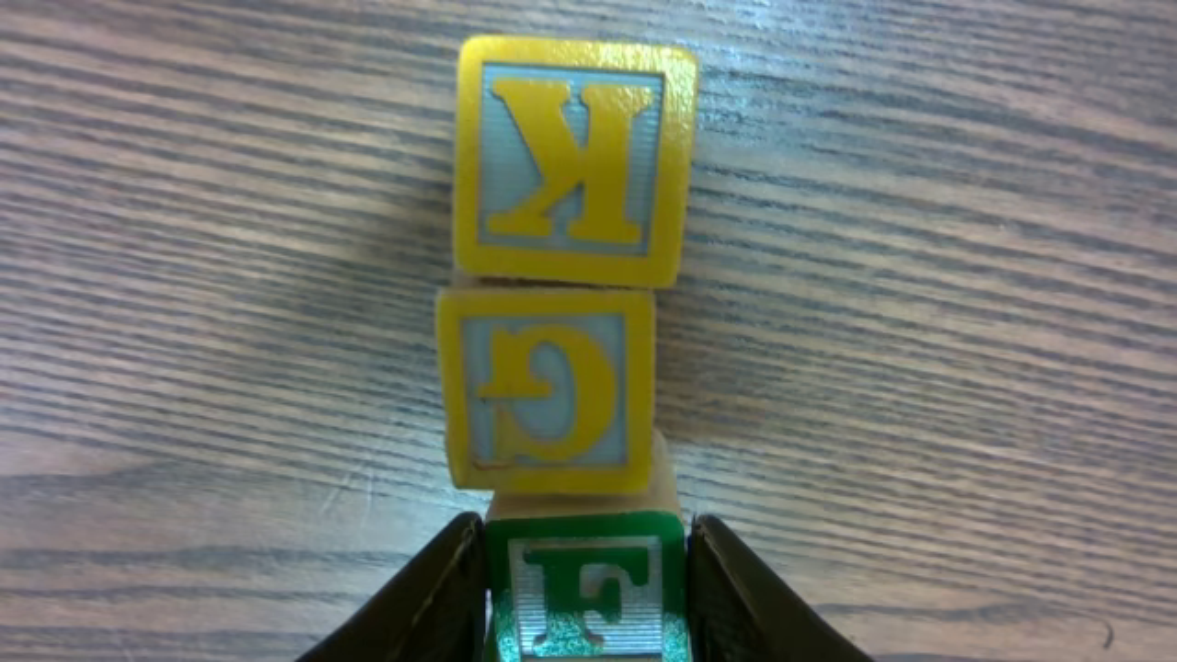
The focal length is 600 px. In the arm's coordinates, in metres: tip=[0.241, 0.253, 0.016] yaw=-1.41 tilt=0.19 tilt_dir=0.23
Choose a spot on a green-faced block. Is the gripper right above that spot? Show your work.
Green-faced block: at (585, 569)
Where the gripper would land: (582, 547)
Error right in the image ≈ 0.001 m
Error up in the image ≈ 0.004 m
Image right, in the arm's axes = (cos(yaw), sin(yaw)) = (cos(-1.41), sin(-1.41)) = (0.160, -0.987)
Image up, in the arm's axes = (-sin(yaw), cos(yaw)) = (0.987, 0.160)
Move = error right × image right + error up × image up = 0.001 × (0.160, -0.987) + 0.004 × (0.987, 0.160) = (0.004, 0.000) m
Goal = tip + move = (0.241, 0.253) + (0.004, 0.000) = (0.245, 0.253) m
Length of the move = √(0.004² + 0.000²) = 0.004 m
Lined up (within 0.02 m)? 0.004 < 0.02, so yes
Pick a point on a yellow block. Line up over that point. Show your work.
Yellow block: at (545, 350)
Where the gripper would land: (582, 547)
Error right in the image ≈ -0.006 m
Error up in the image ≈ 0.034 m
Image right, in the arm's axes = (cos(yaw), sin(yaw)) = (cos(-1.41), sin(-1.41)) = (0.160, -0.987)
Image up, in the arm's axes = (-sin(yaw), cos(yaw)) = (0.987, 0.160)
Move = error right × image right + error up × image up = -0.006 × (0.160, -0.987) + 0.034 × (0.987, 0.160) = (0.033, 0.011) m
Goal = tip + move = (0.241, 0.253) + (0.033, 0.011) = (0.274, 0.264) m
Length of the move = √(0.033² + 0.011²) = 0.035 m
Lined up before the move (within 0.02 m)? 0.035 ≥ 0.02, so no
